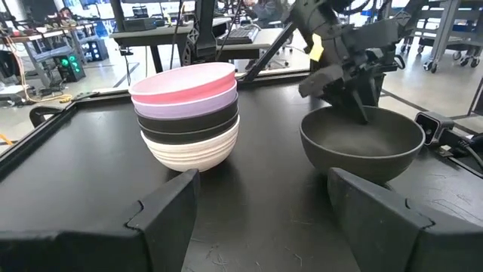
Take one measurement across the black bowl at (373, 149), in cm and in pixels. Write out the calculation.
Actual size ≈ 13.8 cm
Edge pixels: (300, 130), (416, 153)
Size in the image = √((416 − 300)² + (153 − 130)²) = 118 px
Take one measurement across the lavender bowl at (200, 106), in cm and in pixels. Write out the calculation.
Actual size ≈ 12.6 cm
Edge pixels: (138, 111), (236, 94)
Size in the image = √((236 − 138)² + (111 − 94)²) = 99 px
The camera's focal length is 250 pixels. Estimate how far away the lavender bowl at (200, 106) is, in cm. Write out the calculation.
Depth = focal length × actual size / size in the image = 250 × 12.6 / 99 = 31.8 cm
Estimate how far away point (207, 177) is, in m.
0.371
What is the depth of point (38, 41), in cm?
399.4
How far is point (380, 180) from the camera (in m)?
0.280
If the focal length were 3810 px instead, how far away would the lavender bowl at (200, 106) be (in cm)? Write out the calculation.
Depth = focal length × actual size / size in the image = 3810 × 12.6 / 99 = 484.9 cm
